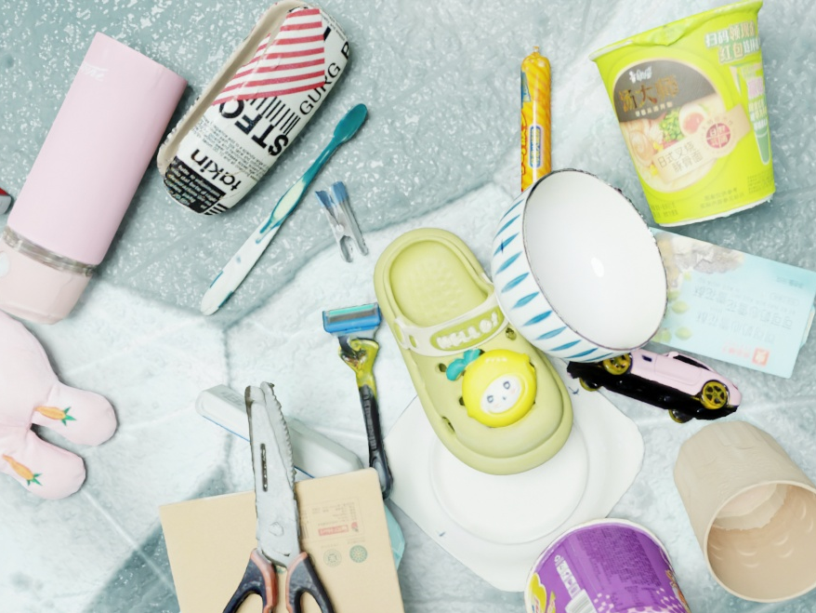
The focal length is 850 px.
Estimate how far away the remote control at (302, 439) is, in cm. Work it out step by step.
Edges: (203, 390), (351, 472)
Physical size across the line of sight: about 12.1 cm
Size in the image = sqrt((351 - 203)^2 + (472 - 390)^2) = 169 px
Depth = focal length * physical size / size in the image = 850 * 12.1 / 169 = 60.9 cm
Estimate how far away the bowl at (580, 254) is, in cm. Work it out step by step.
Edges: (576, 169), (576, 361)
Physical size across the line of sight: about 11.8 cm
Size in the image = 361 - 169 = 192 px
Depth = focal length * physical size / size in the image = 850 * 11.8 / 192 = 52.2 cm
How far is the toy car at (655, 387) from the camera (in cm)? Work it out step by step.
Edges: (570, 362), (724, 416)
Physical size across the line of sight: about 11.3 cm
Size in the image = sqrt((724 - 570)^2 + (416 - 362)^2) = 163 px
Depth = focal length * physical size / size in the image = 850 * 11.3 / 163 = 58.9 cm
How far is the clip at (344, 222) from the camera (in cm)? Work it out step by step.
Edges: (333, 183), (363, 255)
Physical size across the line of sight: about 5.6 cm
Size in the image = sqrt((363 - 333)^2 + (255 - 183)^2) = 78 px
Depth = focal length * physical size / size in the image = 850 * 5.6 / 78 = 61.0 cm
